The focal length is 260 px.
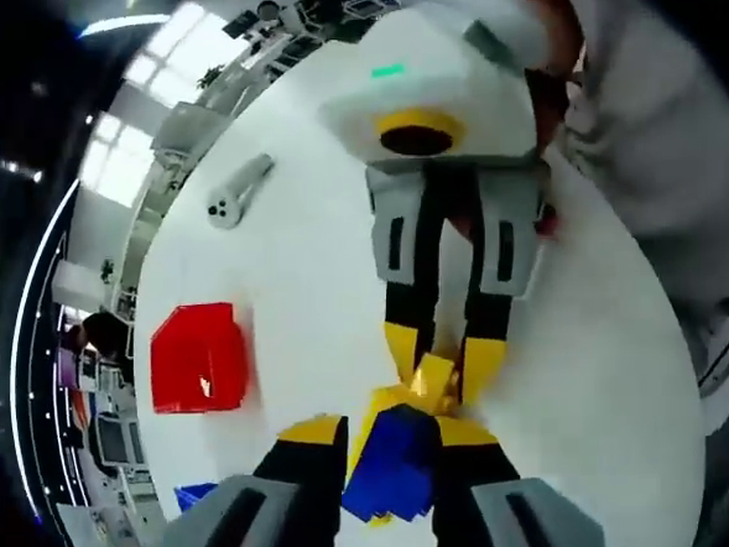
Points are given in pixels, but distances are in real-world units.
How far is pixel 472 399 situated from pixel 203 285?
0.415 metres

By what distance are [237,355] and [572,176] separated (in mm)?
355

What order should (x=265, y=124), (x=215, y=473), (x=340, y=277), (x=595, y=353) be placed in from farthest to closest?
(x=265, y=124)
(x=215, y=473)
(x=340, y=277)
(x=595, y=353)

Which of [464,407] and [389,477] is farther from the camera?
[464,407]

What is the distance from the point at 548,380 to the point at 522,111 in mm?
145

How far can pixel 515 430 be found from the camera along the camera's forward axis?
0.391ft

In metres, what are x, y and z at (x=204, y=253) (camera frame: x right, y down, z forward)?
(-0.288, -0.043, 0.407)

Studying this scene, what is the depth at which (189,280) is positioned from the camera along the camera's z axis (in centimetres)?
41.9

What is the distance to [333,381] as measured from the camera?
0.642ft

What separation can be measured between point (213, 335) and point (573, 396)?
31.4 centimetres

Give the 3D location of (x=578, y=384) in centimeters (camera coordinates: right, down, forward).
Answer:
(13.0, 6.4, 10.7)

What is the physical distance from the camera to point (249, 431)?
230mm

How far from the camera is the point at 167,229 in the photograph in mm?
682

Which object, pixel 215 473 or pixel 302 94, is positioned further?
pixel 302 94

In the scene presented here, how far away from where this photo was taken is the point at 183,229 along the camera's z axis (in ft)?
1.787

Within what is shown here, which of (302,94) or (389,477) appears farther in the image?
(302,94)

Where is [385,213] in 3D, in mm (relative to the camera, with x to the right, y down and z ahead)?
(11, -31, 132)

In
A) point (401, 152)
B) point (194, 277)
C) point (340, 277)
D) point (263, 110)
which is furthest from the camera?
point (263, 110)

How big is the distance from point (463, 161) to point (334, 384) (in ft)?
0.588

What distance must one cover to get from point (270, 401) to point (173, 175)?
4372 millimetres

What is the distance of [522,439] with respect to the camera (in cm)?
11.4

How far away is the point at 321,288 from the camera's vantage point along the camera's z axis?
0.231 m

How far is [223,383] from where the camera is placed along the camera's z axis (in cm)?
22.0
